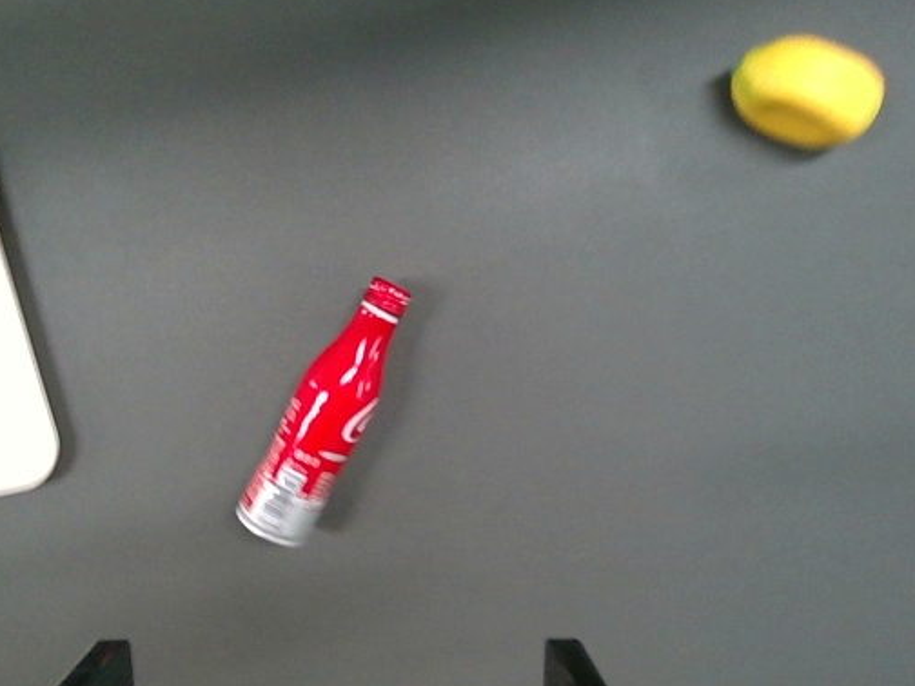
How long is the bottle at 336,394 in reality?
Approx. 19.1cm

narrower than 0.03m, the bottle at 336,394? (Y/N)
N

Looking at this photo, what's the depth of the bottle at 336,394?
Approx. 44.5cm

